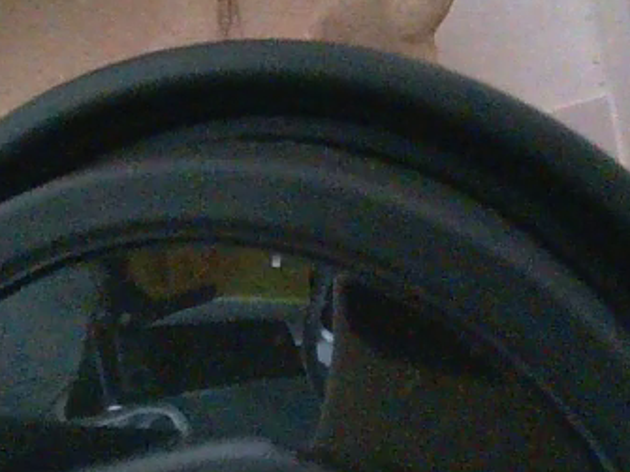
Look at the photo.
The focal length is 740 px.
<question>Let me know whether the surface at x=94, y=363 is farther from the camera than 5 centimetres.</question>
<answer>Yes.</answer>
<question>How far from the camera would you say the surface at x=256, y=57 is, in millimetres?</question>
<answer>78</answer>
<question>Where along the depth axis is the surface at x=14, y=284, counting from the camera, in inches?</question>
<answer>2.8</answer>
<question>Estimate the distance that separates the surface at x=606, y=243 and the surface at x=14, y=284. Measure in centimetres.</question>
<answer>5.9</answer>
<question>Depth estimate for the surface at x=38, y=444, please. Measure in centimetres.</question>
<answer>7.4</answer>
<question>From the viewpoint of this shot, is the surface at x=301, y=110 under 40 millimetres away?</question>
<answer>No.</answer>
